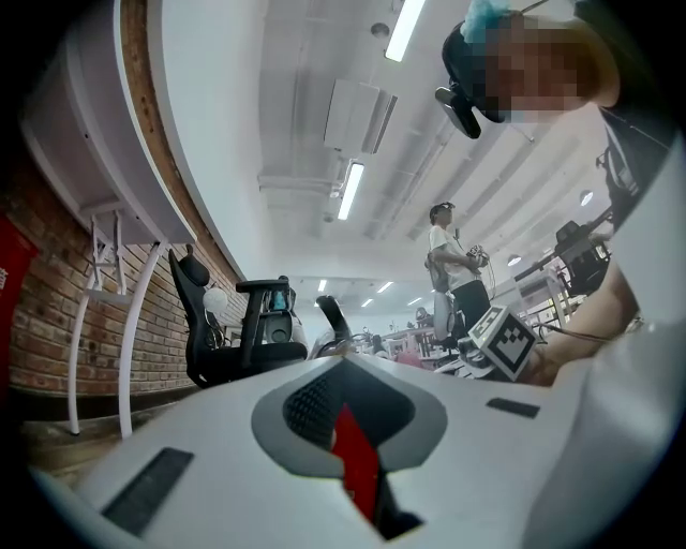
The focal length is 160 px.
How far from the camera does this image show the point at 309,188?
2.320 metres

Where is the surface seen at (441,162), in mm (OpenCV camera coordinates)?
(1822, -2058, 2340)

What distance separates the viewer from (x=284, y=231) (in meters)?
3.421

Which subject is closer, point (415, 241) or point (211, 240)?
point (211, 240)

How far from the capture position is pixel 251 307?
609 mm

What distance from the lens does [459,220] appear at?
3609 mm

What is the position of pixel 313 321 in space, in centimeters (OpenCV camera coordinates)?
(-79.5, 132.8, 447.4)

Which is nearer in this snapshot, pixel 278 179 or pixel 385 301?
pixel 278 179

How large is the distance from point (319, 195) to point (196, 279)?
2474 mm

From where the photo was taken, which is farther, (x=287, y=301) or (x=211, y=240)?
(x=287, y=301)

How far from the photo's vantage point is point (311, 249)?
4006mm

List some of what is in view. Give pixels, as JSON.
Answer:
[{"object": "red strip", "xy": [356, 456]}, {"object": "person", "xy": [445, 267]}]

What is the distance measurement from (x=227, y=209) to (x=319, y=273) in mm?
2735

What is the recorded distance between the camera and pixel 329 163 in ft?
7.529

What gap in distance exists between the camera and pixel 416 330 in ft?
10.121

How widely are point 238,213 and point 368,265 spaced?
3.357 metres

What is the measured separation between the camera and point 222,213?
1248 millimetres

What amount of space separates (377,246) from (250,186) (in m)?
3.401
